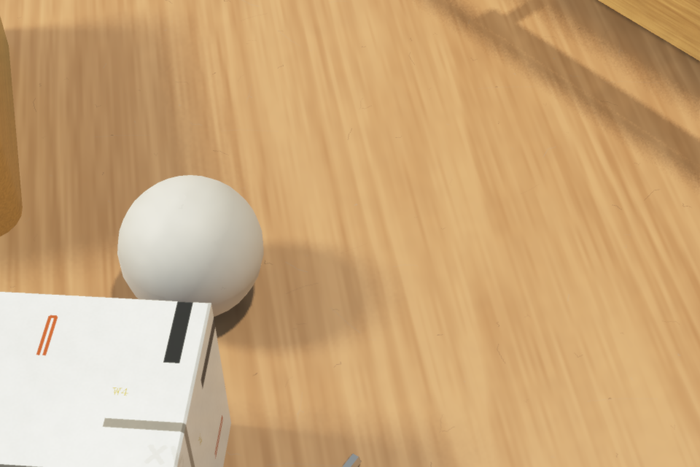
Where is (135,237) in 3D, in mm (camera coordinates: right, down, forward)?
(-75, 1, 446)

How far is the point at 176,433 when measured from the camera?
1.189ft

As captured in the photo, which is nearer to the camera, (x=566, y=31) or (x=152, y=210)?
(x=152, y=210)

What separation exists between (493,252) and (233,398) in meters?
0.119

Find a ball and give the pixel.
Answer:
[191,244]

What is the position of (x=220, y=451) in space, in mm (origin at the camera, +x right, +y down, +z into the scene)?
(-43, 73, 426)

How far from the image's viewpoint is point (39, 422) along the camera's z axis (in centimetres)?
36.6

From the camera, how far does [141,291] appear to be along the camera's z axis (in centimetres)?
45.1

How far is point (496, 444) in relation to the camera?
17.20 inches

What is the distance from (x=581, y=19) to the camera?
59.3 centimetres

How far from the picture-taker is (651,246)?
497 millimetres

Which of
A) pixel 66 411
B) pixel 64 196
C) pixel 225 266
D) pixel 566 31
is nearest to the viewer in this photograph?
pixel 66 411

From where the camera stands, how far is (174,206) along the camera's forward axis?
44.4 cm

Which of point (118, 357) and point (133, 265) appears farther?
point (133, 265)

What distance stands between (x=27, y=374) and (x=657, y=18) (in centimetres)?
32.6

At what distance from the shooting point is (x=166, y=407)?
0.369m

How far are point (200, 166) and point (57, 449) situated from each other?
19.6cm

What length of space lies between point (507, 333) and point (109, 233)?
0.164 m
